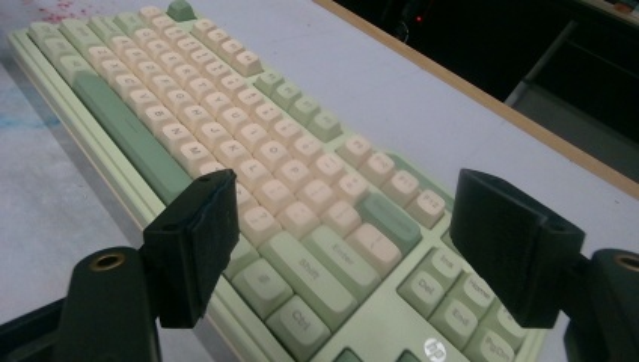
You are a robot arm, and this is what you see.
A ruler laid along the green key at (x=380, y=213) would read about 4 centimeters.
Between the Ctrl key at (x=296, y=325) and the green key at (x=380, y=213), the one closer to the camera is the Ctrl key.
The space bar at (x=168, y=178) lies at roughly 17 centimeters from the camera.
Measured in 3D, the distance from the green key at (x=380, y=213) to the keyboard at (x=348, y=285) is 5 centimeters.
